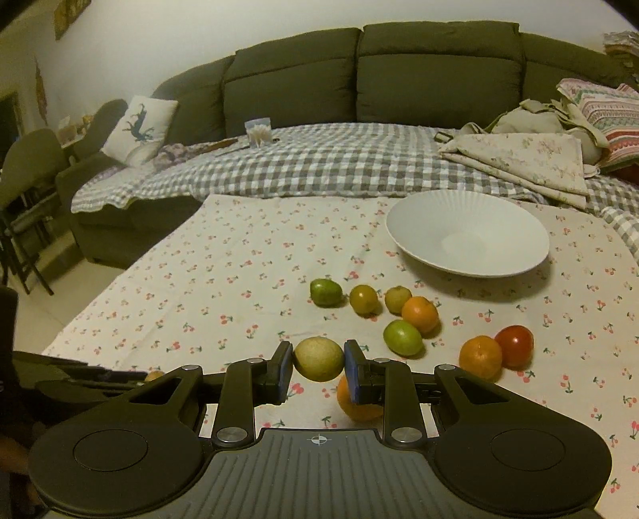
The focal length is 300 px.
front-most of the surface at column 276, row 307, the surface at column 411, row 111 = The surface at column 276, row 307.
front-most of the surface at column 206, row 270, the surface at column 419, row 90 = The surface at column 206, row 270.
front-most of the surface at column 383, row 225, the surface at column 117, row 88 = The surface at column 383, row 225.
